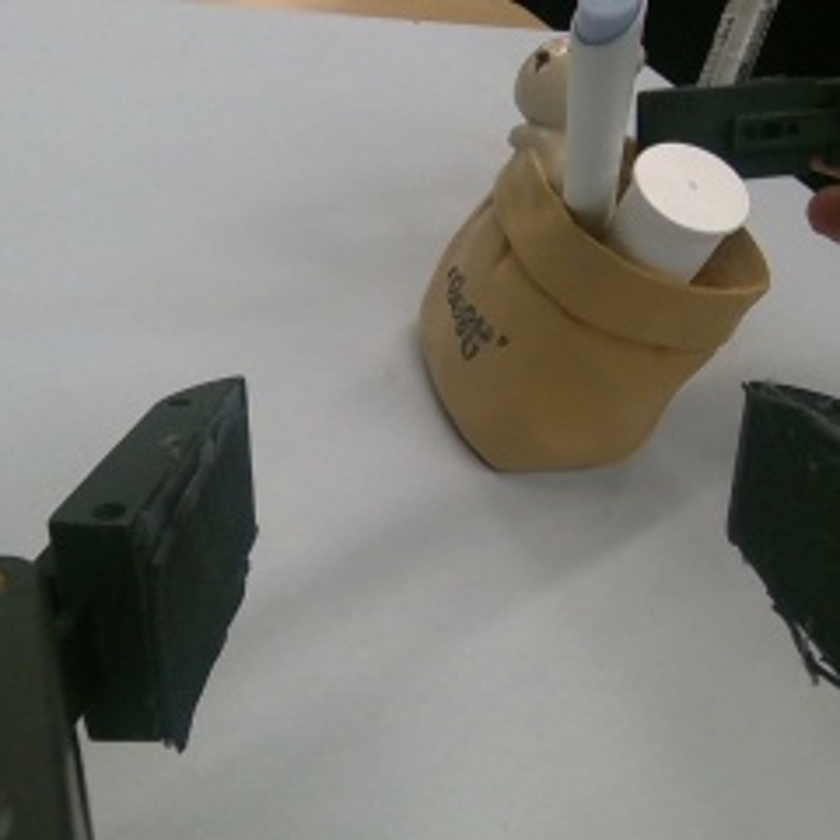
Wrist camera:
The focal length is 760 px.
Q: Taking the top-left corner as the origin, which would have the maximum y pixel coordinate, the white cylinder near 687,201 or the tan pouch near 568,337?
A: the tan pouch
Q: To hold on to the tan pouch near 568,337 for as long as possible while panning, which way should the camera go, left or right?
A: right
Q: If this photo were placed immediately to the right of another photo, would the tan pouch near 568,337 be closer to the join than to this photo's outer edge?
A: no
